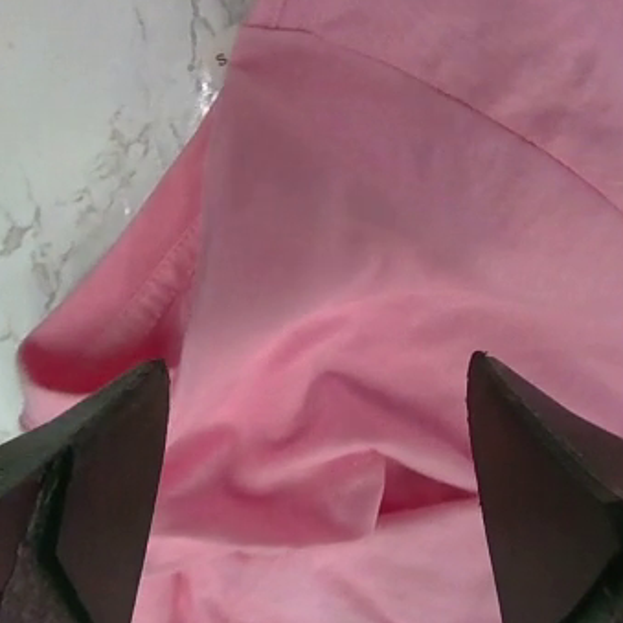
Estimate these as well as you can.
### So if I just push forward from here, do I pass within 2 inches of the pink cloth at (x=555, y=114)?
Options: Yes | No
No

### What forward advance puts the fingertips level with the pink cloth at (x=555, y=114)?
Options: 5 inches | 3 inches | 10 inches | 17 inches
3 inches

